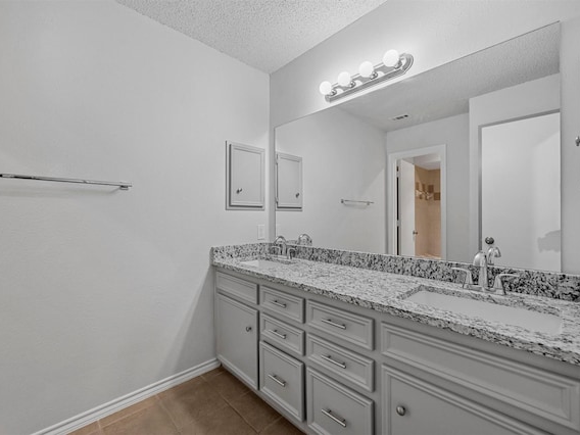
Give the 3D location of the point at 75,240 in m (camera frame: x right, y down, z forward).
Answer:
(-1.20, 0.13, 1.49)

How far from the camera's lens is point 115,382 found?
5.37 feet

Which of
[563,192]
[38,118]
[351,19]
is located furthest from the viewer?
[351,19]

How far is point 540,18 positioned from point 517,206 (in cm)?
79

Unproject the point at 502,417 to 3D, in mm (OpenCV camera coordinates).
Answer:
(623, 585, 825)

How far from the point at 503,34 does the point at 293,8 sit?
1.15 m

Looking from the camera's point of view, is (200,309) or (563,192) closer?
(563,192)

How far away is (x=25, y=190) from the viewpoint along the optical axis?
1.34 metres

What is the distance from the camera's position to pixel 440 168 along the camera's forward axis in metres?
1.49

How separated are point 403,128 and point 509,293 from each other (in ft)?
3.27

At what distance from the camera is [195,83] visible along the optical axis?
6.58 ft

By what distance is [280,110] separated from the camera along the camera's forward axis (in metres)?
2.38

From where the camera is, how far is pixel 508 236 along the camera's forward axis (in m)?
1.30

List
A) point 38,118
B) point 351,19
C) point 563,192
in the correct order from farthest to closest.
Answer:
1. point 351,19
2. point 38,118
3. point 563,192

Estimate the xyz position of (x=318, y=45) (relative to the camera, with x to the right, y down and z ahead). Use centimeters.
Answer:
(21, -130, 207)

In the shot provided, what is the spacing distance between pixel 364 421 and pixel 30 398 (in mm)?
1655

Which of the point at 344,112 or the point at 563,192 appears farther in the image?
the point at 344,112

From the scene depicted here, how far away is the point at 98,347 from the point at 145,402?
0.48 m

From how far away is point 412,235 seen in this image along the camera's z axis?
164 centimetres

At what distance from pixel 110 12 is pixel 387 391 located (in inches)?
97.4

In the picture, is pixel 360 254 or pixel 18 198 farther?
pixel 360 254

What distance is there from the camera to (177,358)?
1915mm

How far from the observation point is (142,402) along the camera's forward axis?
1.71 m
